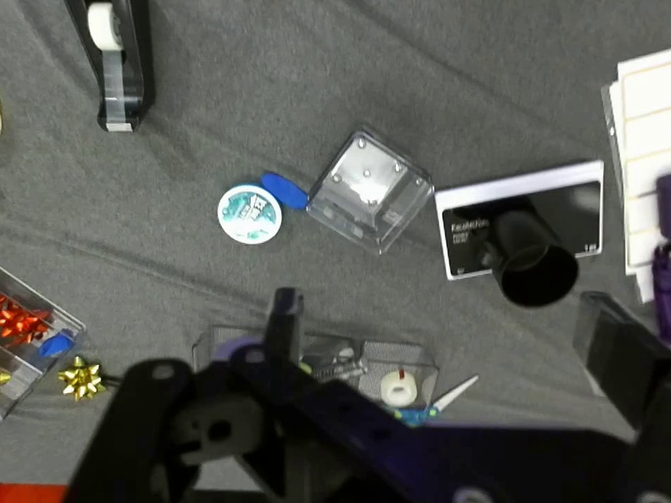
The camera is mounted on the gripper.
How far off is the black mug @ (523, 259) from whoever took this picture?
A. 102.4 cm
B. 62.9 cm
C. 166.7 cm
B
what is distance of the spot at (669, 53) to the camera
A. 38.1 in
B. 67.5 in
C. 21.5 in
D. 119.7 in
C
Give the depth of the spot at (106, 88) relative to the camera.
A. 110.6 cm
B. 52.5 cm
B
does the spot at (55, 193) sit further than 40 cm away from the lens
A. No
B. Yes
B
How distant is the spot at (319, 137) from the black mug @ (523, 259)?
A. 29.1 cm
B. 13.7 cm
A
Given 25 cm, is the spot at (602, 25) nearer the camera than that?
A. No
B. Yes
A
